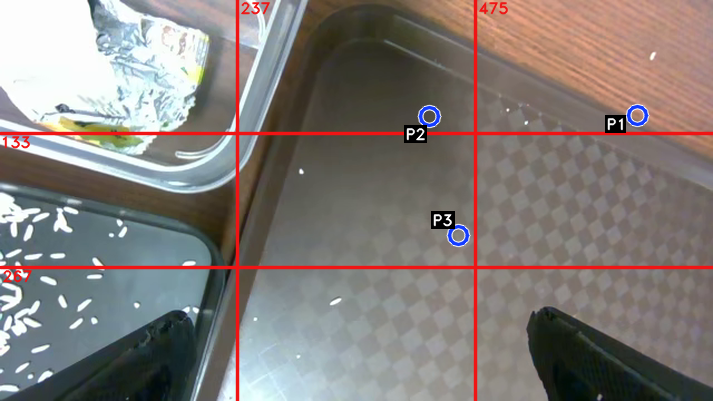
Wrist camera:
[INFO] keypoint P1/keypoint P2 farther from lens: keypoint P1
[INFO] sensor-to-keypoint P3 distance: 235 millimetres
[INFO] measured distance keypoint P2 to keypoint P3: 79 millimetres
